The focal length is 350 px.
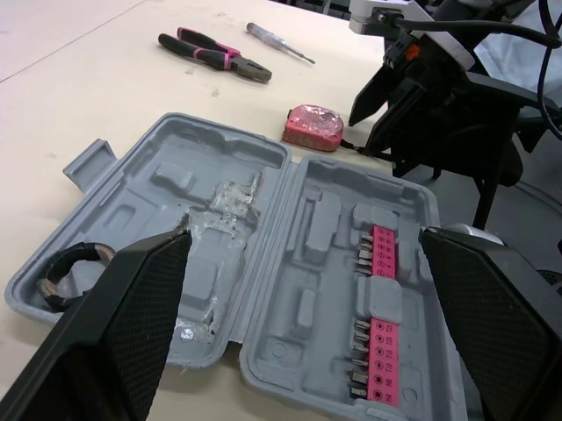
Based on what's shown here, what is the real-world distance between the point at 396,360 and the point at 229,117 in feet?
0.891

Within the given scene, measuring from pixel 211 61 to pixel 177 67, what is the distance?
1.61 inches

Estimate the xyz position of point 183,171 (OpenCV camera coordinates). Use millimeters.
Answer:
(-71, -28, 260)

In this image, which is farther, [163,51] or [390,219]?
[163,51]

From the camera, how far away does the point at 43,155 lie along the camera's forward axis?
27.6 cm

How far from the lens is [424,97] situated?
0.984 ft

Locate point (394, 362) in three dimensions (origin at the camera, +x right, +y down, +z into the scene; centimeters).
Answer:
(6.1, 8.2, 18.3)

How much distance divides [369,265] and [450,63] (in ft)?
0.583

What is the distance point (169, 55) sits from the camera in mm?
432

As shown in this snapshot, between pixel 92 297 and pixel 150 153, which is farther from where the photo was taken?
pixel 150 153

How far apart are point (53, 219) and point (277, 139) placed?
0.203 m

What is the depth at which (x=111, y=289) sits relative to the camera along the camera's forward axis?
64 mm

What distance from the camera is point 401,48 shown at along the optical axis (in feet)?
0.950

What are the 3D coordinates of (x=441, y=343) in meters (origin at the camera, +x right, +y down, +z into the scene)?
(0.093, 0.078, 0.199)

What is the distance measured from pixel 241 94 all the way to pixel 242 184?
164 mm

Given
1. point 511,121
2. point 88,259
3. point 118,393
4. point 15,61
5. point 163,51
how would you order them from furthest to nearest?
1. point 511,121
2. point 163,51
3. point 15,61
4. point 88,259
5. point 118,393

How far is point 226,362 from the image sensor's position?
18.9 cm

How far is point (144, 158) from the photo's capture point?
274 mm

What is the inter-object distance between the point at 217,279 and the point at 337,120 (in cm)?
22.1

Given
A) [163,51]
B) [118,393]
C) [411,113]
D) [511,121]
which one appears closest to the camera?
[118,393]

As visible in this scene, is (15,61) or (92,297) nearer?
(92,297)

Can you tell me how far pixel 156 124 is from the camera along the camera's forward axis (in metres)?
0.289

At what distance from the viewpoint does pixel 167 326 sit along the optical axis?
0.272ft
